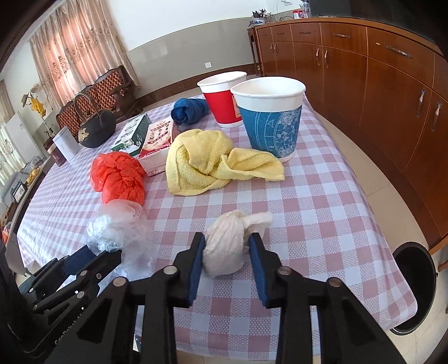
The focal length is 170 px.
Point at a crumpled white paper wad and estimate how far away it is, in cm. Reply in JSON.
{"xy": [226, 246], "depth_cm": 10.3}
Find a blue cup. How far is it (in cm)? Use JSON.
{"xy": [272, 117], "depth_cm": 13.7}
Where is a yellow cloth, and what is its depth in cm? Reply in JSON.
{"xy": [207, 162], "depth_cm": 16.0}
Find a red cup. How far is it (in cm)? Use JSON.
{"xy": [224, 98], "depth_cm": 21.5}
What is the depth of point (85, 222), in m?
0.203
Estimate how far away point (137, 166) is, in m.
0.202
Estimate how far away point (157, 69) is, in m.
1.852
